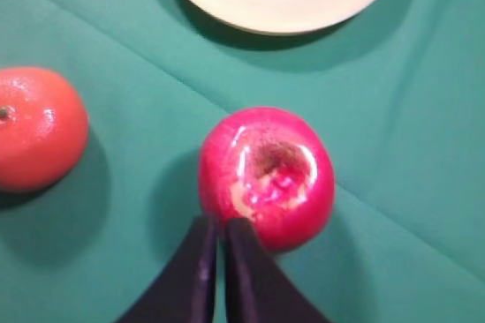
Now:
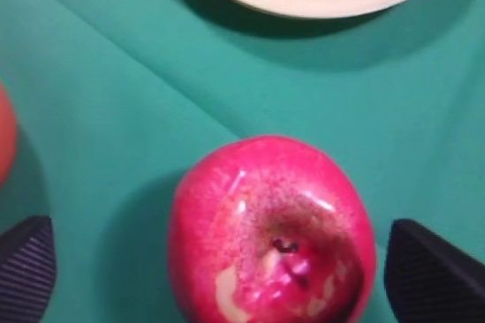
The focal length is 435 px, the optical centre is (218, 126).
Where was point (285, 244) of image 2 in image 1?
[273, 171]
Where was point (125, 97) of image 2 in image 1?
[157, 98]
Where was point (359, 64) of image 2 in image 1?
[325, 65]
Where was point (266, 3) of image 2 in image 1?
[254, 25]
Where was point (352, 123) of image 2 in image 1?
[322, 107]
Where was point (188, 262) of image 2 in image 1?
[212, 182]
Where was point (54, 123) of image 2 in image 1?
[108, 118]
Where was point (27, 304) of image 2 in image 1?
on the gripper
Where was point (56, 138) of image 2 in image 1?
[110, 129]
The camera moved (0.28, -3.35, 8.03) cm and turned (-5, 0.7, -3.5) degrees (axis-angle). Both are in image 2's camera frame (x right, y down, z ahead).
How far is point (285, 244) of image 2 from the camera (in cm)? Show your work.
Same point in image 1: (273, 171)
Lens distortion: small
Without the rotation = (273, 171) rotated by (5, -0.7, 3.5) degrees = (266, 136)
Parallax in y = 136 - 244 = -108 px
Pixels from centre = 136 - 126 = 10 px
Depth = (focal length * move down - pixels from centre * move ahead) / parallax = (435 * (-3.35) - 10 * 8.03) / (-108) = (-1457.25 - 80.3) / (-108) = -1537.55 / (-108) = 14.2 cm
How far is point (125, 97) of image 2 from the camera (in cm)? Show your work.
Same point in image 1: (157, 98)
Lens distortion: small
Without the rotation = (157, 98) rotated by (5, -0.7, 3.5) degrees = (154, 56)
Parallax in y = 56 - 97 = -41 px
Pixels from centre = 56 - 126 = -70 px
Depth = (focal length * move down - pixels from centre * move ahead) / parallax = (435 * (-3.35) - (-70) * 8.03) / (-41) = (-1457.25 - (-562.1)) / (-41) = -895.15 / (-41) = 21.8 cm
